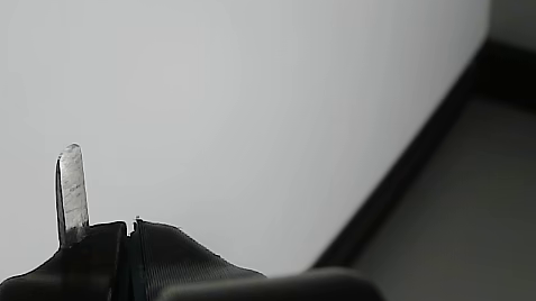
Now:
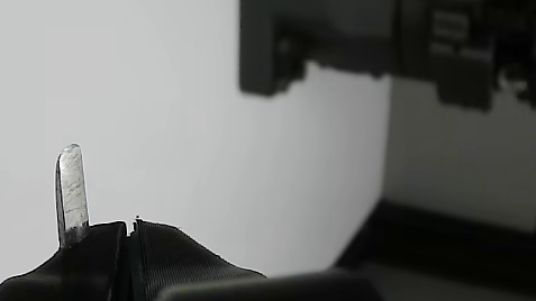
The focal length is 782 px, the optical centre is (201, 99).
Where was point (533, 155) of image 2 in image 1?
out of view
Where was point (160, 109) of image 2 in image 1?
out of view
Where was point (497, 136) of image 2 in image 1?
out of view
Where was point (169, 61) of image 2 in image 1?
out of view
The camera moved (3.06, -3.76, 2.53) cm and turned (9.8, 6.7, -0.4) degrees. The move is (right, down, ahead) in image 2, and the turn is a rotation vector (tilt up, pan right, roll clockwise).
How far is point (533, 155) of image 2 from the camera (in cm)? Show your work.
Match in image 1: out of view, so can't triangulate
Depth ~ 81.4 cm
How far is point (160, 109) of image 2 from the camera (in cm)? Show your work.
Match in image 1: out of view, so can't triangulate
Depth ~ 39.6 cm
